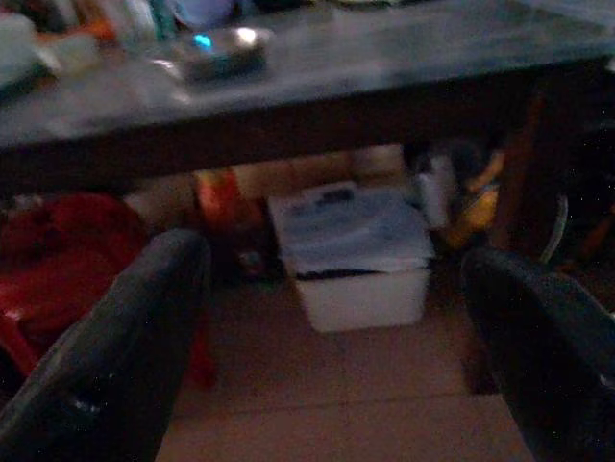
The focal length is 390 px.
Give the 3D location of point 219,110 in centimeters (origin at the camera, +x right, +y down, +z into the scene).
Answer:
(-9.4, -12.4, 39.4)

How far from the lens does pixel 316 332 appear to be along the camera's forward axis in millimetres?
991

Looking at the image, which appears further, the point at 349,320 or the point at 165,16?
the point at 349,320

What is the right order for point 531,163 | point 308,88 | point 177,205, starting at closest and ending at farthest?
point 308,88, point 531,163, point 177,205

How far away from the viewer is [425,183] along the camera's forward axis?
3.086 ft

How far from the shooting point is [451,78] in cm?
38.1

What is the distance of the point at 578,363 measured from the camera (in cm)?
6.1

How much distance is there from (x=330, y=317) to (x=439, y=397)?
300mm

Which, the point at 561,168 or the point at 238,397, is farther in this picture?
the point at 238,397

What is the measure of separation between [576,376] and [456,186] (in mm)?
935

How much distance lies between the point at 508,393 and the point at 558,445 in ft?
0.048

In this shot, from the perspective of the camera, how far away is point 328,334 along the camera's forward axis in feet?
3.220

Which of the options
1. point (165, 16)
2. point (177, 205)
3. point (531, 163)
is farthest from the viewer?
point (177, 205)

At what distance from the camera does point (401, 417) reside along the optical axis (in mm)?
811

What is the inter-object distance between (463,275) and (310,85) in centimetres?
32.4

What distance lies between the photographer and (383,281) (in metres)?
0.864

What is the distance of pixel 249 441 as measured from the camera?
0.810 metres

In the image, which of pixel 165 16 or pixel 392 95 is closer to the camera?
pixel 392 95

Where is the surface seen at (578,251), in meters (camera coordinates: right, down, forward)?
(0.663, 0.049, 0.958)

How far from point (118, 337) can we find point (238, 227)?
1051 mm

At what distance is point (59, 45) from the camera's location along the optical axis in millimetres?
558

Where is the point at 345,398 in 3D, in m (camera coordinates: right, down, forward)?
(0.074, 0.367, 0.851)

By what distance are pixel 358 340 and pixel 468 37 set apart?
71.3 cm
